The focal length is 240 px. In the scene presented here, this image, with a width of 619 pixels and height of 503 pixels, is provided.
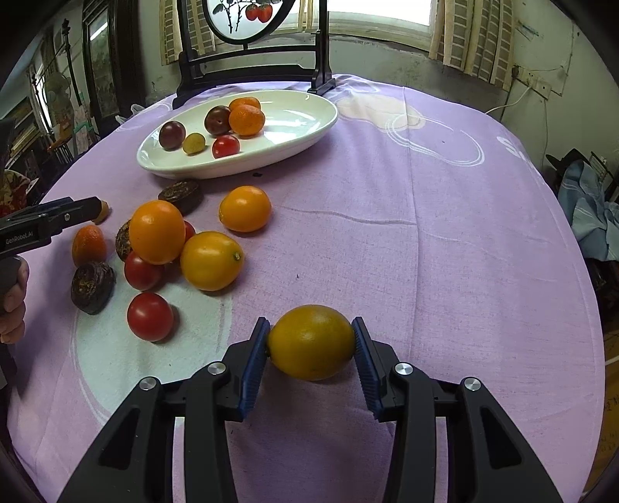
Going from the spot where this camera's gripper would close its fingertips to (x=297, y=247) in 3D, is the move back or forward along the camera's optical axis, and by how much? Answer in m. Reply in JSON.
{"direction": "forward", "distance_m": 0.037}

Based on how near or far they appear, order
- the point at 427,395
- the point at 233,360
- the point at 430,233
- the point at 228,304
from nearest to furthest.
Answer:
1. the point at 427,395
2. the point at 233,360
3. the point at 228,304
4. the point at 430,233

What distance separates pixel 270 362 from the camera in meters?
0.120

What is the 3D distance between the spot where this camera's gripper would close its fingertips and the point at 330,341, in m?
0.036

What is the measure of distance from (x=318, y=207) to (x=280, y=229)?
3.8 centimetres

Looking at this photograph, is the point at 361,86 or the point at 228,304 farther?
the point at 361,86

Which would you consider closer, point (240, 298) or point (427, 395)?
point (427, 395)

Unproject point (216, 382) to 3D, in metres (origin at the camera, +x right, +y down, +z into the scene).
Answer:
(-0.032, 0.040, 0.070)

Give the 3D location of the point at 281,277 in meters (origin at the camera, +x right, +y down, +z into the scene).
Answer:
(-0.019, 0.009, 0.152)

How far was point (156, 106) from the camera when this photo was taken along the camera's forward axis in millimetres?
408

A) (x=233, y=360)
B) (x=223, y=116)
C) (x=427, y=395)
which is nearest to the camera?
(x=427, y=395)

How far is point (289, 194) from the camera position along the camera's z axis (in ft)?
0.656

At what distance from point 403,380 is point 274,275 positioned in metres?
0.105

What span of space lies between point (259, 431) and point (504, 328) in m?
0.168

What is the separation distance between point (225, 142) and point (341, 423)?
24.4cm

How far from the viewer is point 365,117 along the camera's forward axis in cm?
29.7

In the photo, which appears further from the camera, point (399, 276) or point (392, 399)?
point (399, 276)

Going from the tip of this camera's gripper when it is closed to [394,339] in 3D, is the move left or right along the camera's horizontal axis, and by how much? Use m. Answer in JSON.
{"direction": "right", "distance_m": 0.047}

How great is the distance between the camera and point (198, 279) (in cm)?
12.9

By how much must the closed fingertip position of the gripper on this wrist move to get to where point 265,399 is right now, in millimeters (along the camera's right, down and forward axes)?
(-24, 35, -21)

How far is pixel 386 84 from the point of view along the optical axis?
407 millimetres

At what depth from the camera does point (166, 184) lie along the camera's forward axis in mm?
215

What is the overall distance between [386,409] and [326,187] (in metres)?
0.182

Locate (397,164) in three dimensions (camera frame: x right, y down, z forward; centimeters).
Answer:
(9.3, -10.6, 22.8)

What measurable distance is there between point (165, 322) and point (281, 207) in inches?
4.90

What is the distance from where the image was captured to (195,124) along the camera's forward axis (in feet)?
0.963

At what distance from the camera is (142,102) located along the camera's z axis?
1.009m
